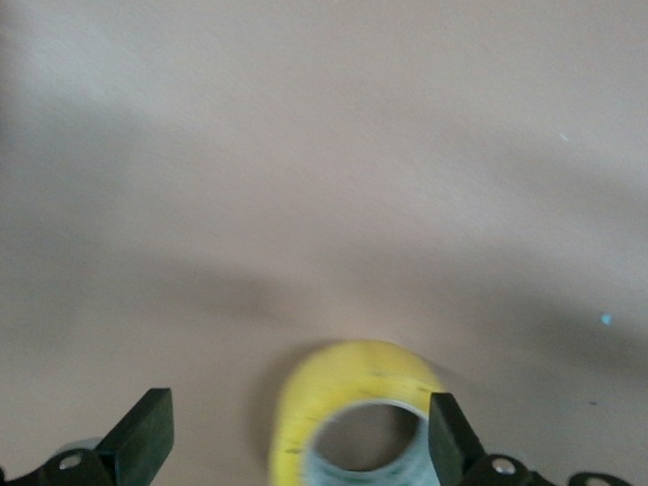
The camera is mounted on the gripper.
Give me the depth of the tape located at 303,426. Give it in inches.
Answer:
9.0 inches
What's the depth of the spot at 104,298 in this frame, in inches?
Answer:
10.2 inches
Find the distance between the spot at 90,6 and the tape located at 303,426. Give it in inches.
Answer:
9.9 inches
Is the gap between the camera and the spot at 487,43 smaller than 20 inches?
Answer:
Yes
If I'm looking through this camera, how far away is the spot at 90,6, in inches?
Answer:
9.3 inches
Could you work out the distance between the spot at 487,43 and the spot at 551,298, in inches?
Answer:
6.3 inches
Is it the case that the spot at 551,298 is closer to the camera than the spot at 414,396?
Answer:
No
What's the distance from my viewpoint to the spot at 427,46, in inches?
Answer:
9.8 inches
